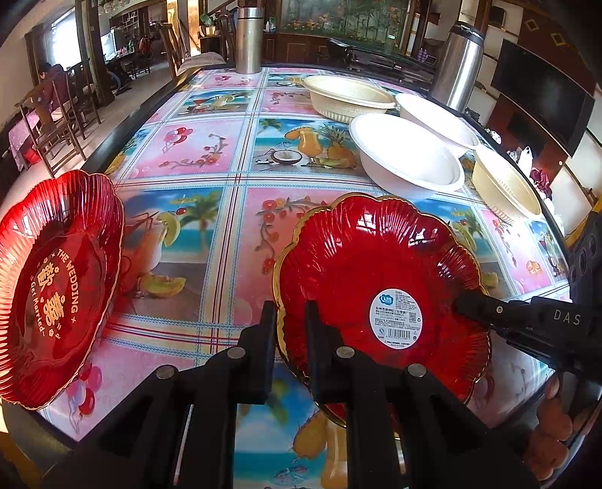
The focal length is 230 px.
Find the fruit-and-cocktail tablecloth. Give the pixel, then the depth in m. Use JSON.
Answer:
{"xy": [224, 233], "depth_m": 0.173}

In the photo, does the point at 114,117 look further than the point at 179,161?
Yes

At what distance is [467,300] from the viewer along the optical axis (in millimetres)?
134

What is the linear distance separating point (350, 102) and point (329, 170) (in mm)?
106

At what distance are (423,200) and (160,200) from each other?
0.262 meters

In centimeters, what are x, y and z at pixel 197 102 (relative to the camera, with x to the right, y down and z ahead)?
(-17.6, -24.6, 32.3)

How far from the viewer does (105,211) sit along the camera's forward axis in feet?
0.449

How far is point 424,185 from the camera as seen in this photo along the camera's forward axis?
16.9cm

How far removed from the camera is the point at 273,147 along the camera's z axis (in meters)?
0.247

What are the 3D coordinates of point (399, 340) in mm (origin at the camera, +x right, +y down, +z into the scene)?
(64, 61, 133)

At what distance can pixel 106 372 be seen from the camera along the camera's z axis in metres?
0.095

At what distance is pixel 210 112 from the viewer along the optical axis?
0.971 ft

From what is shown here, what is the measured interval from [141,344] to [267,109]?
0.332m

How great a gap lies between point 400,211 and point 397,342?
9.5cm

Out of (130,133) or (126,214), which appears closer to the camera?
(126,214)

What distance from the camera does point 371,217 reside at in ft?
0.539

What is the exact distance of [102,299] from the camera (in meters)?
0.118
